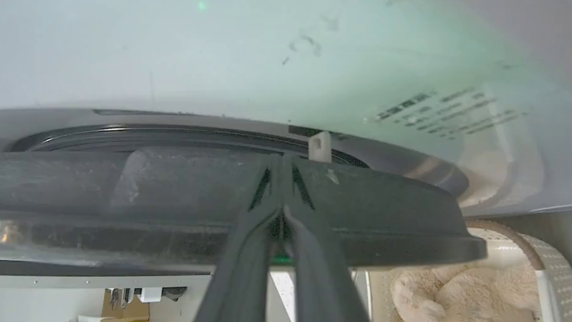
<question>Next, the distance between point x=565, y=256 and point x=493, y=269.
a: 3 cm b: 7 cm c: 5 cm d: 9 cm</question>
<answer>d</answer>
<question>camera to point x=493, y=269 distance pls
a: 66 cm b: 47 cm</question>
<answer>b</answer>
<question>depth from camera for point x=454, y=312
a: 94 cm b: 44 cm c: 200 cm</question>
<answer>b</answer>
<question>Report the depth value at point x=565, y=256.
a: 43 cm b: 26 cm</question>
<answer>a</answer>
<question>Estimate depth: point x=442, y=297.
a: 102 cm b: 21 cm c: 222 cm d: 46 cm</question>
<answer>d</answer>
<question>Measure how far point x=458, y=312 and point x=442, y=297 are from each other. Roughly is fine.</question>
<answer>3 cm</answer>
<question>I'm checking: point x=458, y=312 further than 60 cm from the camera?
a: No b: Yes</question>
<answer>a</answer>
